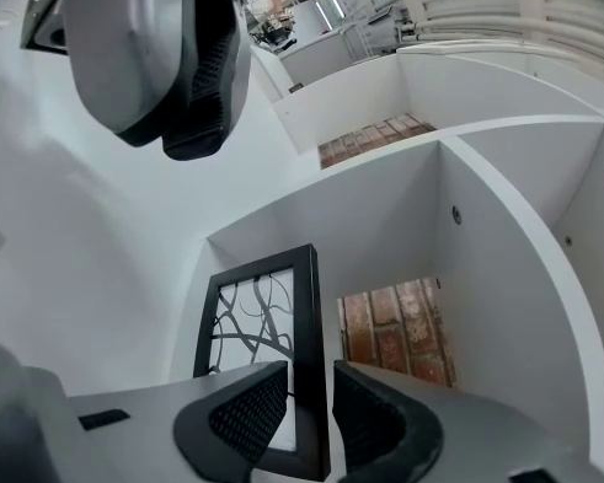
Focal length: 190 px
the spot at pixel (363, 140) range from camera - 30.9 inches.
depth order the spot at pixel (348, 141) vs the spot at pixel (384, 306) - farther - The spot at pixel (348, 141).
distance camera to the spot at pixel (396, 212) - 6.4 inches.
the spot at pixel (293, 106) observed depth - 25.9 inches.
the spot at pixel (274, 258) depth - 5.7 inches.
